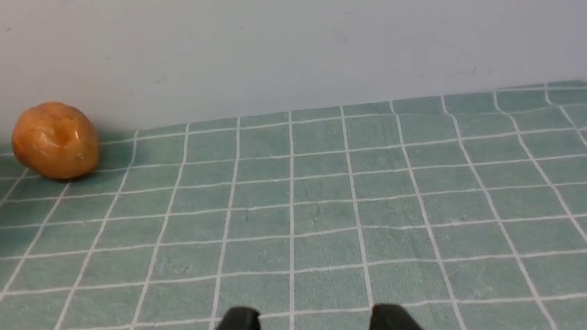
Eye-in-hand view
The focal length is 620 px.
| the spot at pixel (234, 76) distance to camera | 0.533 m |
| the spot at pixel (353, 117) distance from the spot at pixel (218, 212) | 0.161 m |
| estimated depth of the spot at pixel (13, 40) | 0.510 m |
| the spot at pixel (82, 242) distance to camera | 0.420 m |
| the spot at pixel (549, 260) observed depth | 0.361 m |
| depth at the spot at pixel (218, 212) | 0.434 m |
